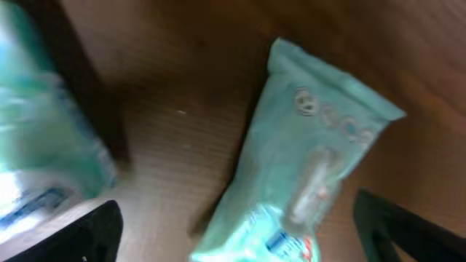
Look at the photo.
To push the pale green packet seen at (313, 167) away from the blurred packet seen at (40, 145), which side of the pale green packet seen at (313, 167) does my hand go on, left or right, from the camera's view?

left

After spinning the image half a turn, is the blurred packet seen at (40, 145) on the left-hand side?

no

